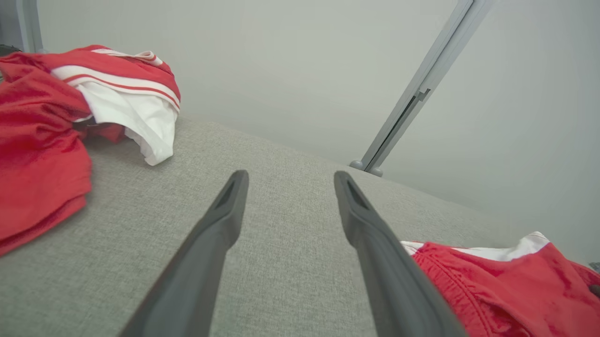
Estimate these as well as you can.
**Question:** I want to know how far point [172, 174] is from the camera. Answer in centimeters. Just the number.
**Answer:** 23.8

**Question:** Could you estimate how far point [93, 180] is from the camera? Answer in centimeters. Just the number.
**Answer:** 20.1

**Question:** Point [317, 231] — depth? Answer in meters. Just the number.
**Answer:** 0.239

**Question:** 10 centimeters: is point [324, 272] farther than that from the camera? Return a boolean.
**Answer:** True

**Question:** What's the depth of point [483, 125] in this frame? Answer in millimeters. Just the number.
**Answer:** 624

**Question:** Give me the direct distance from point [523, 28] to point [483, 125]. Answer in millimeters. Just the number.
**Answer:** 242

